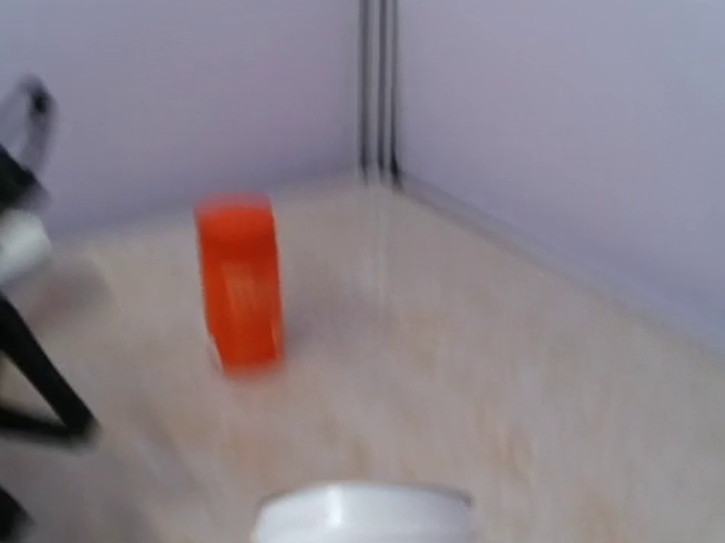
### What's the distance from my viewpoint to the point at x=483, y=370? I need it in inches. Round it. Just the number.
21

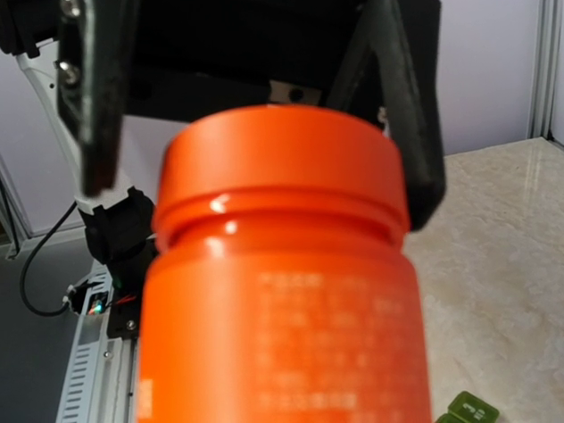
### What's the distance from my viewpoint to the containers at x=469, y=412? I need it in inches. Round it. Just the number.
14

